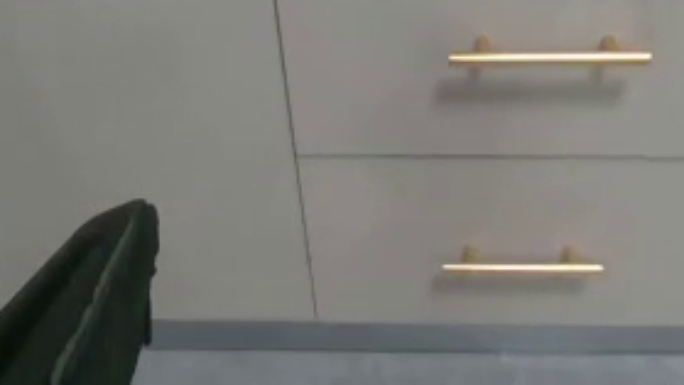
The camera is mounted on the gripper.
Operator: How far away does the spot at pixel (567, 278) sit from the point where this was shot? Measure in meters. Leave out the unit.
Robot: 0.835
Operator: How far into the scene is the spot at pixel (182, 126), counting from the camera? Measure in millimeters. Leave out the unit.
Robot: 728
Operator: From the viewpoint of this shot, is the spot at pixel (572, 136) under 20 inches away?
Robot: No.
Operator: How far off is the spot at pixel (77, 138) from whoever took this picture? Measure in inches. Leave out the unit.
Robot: 29.3
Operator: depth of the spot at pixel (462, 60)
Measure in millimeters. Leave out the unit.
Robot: 650
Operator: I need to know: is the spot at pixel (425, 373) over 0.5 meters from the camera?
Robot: Yes.
